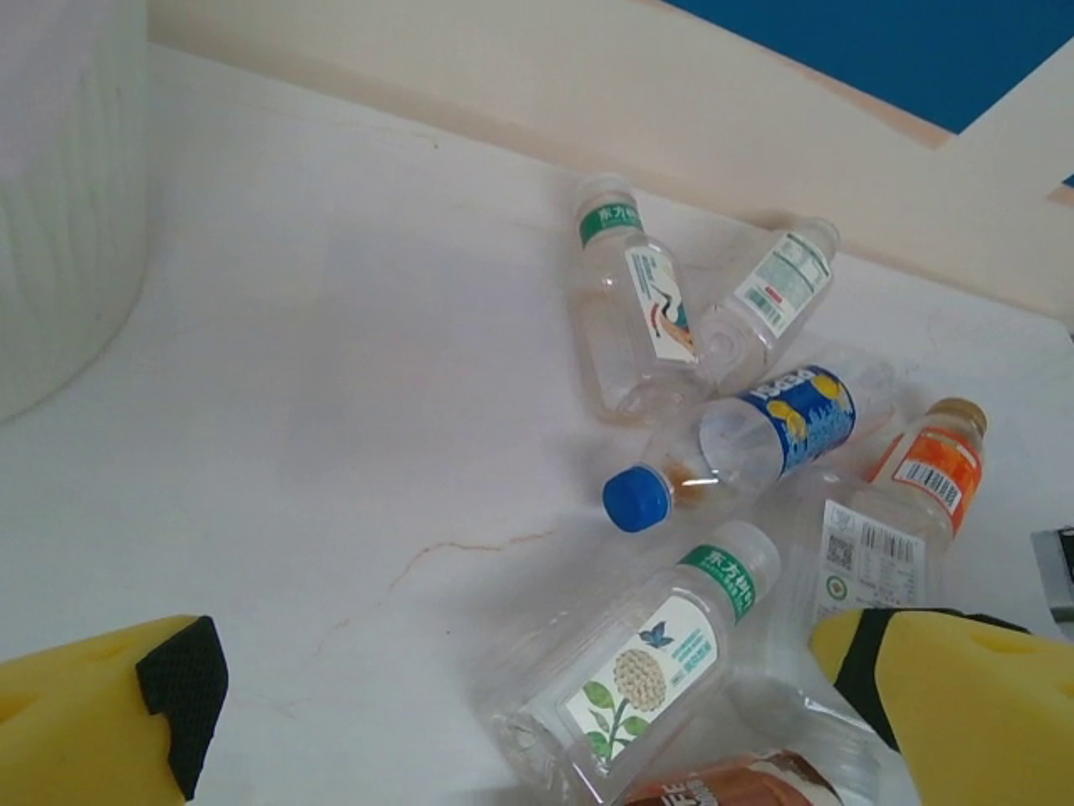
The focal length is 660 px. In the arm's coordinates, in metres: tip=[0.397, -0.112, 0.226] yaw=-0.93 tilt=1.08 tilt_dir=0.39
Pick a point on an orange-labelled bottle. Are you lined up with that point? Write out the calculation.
Orange-labelled bottle: at (915, 477)
Spot straight below the gripper: (324, 757)
Offset right in the image ≈ 0.332 m
Offset up in the image ≈ 0.164 m
Image right, in the arm's axes = (cos(yaw), sin(yaw)) = (cos(-0.93), sin(-0.93)) = (0.598, -0.802)
Image up, in the arm's axes = (-sin(yaw), cos(yaw)) = (0.802, 0.598)
Move = offset right × image right + offset up × image up = 0.332 × (0.598, -0.802) + 0.164 × (0.802, 0.598) = (0.330, -0.168) m
New position = tip + move = (0.397, -0.112) + (0.330, -0.168) = (0.727, -0.280) m
Length of the move = √(0.330² + (-0.168)²) = 0.370 m
Lined up (within 0.02 m)? 0.370 ≥ 0.02, so no
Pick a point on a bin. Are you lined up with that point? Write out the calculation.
Bin: at (59, 204)
Spot straight below the gripper: (324, 757)
Offset right in the image ≈ -0.118 m
Offset up in the image ≈ 0.134 m
Image right, in the arm's axes = (cos(yaw), sin(yaw)) = (cos(-0.93), sin(-0.93)) = (0.598, -0.802)
Image up, in the arm's axes = (-sin(yaw), cos(yaw)) = (0.802, 0.598)
Move = offset right × image right + offset up × image up = -0.118 × (0.598, -0.802) + 0.134 × (0.802, 0.598) = (0.037, 0.175) m
New position = tip + move = (0.397, -0.112) + (0.037, 0.175) = (0.434, 0.063) m
Length of the move = √(0.037² + 0.175²) = 0.179 m
Lined up (within 0.02 m)? 0.179 ≥ 0.02, so no
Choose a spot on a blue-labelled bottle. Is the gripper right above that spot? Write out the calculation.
Blue-labelled bottle: at (781, 418)
Spot straight below the gripper: (324, 757)
Offset right in the image ≈ 0.206 m
Offset up in the image ≈ 0.166 m
Image right, in the arm's axes = (cos(yaw), sin(yaw)) = (cos(-0.93), sin(-0.93)) = (0.598, -0.802)
Image up, in the arm's axes = (-sin(yaw), cos(yaw)) = (0.802, 0.598)
Move = offset right × image right + offset up × image up = 0.206 × (0.598, -0.802) + 0.166 × (0.802, 0.598) = (0.256, -0.066) m
New position = tip + move = (0.397, -0.112) + (0.256, -0.066) = (0.653, -0.178) m
Length of the move = √(0.256² + (-0.066)²) = 0.264 m
Lined up (within 0.02 m)? 0.264 ≥ 0.02, so no
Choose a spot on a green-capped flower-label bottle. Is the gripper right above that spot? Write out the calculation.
Green-capped flower-label bottle: at (648, 664)
Spot straight below the gripper: (324, 757)
Offset right in the image ≈ 0.112 m
Offset up in the image ≈ 0.033 m
Image right, in the arm's axes = (cos(yaw), sin(yaw)) = (cos(-0.93), sin(-0.93)) = (0.598, -0.802)
Image up, in the arm's axes = (-sin(yaw), cos(yaw)) = (0.802, 0.598)
Move = offset right × image right + offset up × image up = 0.112 × (0.598, -0.802) + 0.033 × (0.802, 0.598) = (0.093, -0.070) m
New position = tip + move = (0.397, -0.112) + (0.093, -0.070) = (0.490, -0.182) m
Length of the move = √(0.093² + (-0.070)²) = 0.116 m
Lined up (within 0.02 m)? 0.116 ≥ 0.02, so no
